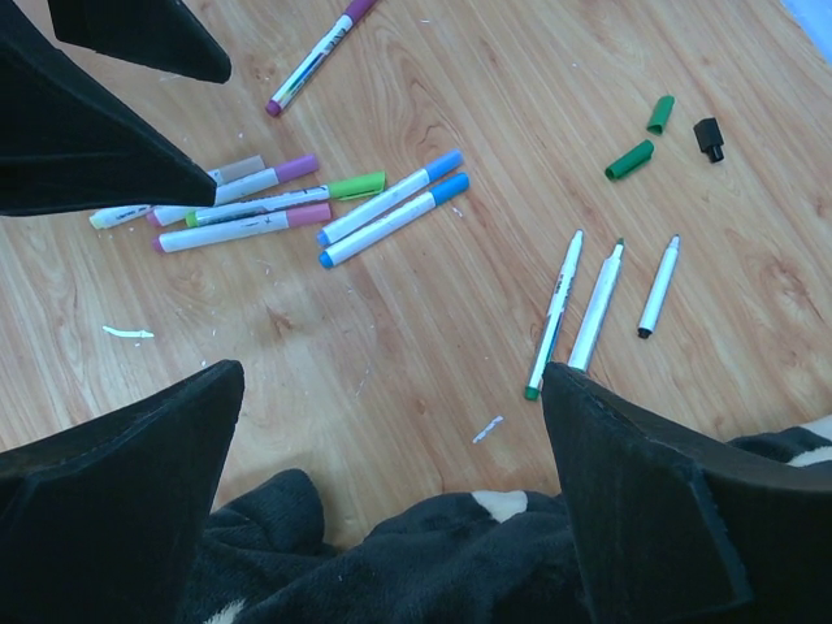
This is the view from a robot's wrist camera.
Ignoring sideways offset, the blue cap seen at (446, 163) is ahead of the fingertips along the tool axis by twenty-four centimetres.
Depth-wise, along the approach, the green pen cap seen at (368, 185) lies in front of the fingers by twenty-two centimetres.
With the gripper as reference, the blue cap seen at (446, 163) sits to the right.
